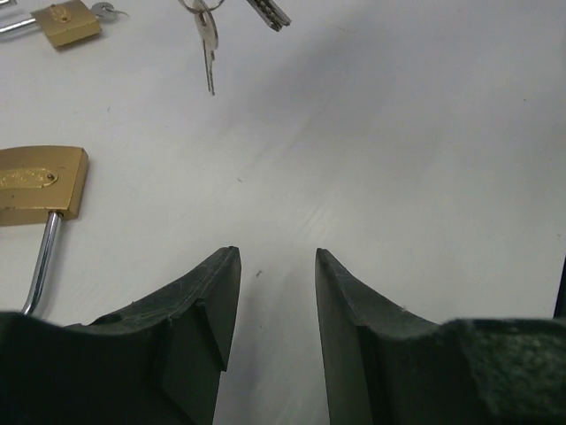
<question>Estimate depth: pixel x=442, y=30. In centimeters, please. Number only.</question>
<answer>31.1</answer>
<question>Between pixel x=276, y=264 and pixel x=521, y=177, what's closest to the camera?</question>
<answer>pixel x=276, y=264</answer>
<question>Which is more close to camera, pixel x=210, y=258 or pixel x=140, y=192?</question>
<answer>pixel x=210, y=258</answer>
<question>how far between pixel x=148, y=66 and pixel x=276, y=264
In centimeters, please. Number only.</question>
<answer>19.3</answer>
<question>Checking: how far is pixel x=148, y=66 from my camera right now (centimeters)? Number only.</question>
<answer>26.9</answer>
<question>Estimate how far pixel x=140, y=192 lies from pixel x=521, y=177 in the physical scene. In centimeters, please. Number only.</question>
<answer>24.7</answer>
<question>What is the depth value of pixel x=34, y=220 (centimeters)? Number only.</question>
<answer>19.2</answer>
